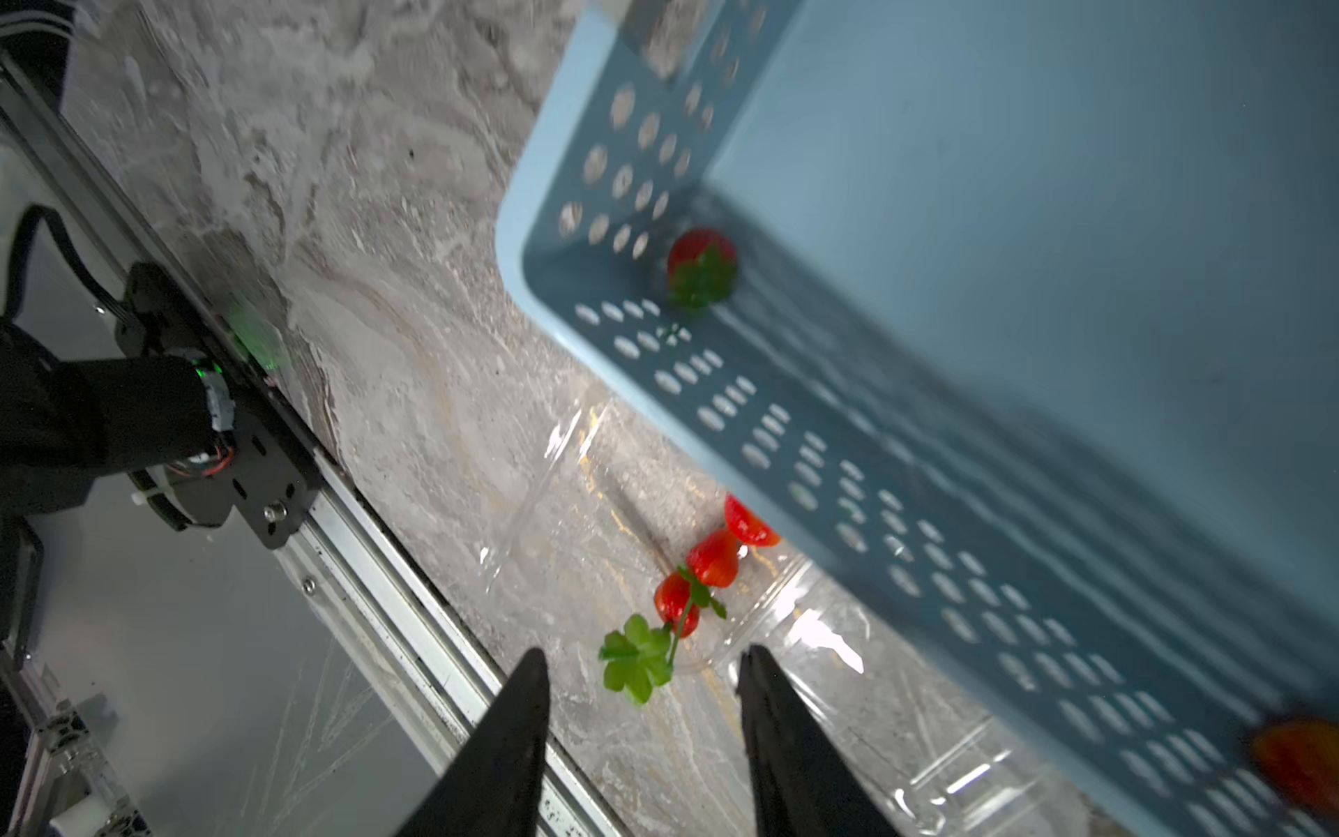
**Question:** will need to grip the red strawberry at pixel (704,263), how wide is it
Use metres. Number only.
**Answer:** 0.025

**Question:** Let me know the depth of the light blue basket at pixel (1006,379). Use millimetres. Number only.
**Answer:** 159

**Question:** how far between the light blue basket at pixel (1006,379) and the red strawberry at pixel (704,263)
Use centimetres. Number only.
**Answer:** 11.0

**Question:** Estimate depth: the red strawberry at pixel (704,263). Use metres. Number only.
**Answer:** 0.169

